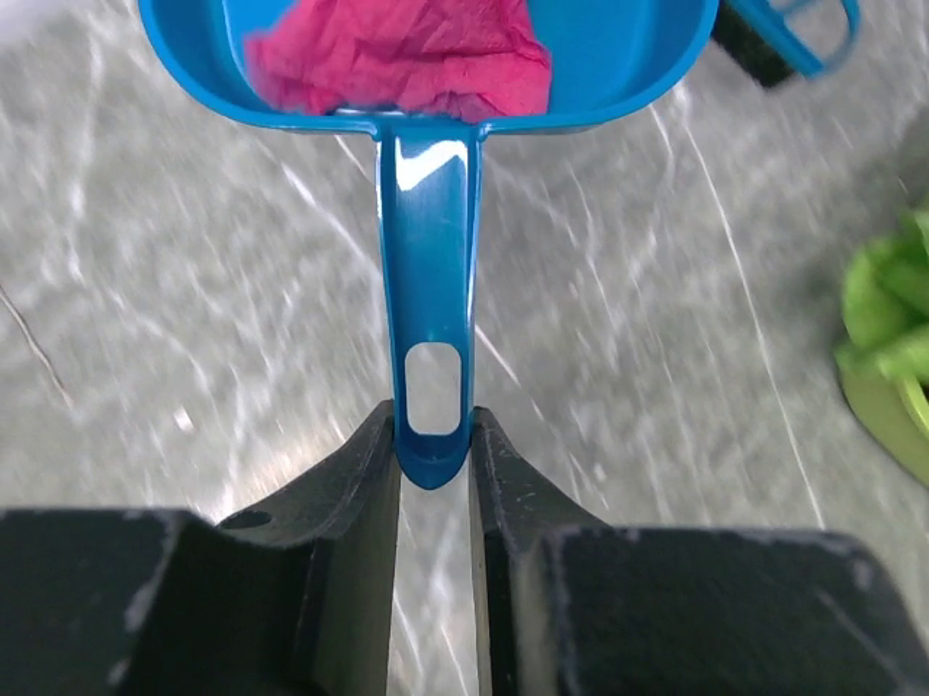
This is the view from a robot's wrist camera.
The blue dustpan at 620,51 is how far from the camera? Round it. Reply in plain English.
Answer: I'd estimate 12 cm.
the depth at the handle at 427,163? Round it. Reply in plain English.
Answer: Roughly 11 cm from the viewpoint.
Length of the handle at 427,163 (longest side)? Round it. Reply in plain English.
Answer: 8 cm or so.
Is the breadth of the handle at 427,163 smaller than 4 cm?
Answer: Yes
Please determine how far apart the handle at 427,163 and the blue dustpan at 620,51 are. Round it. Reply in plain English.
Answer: Close to 5 cm.
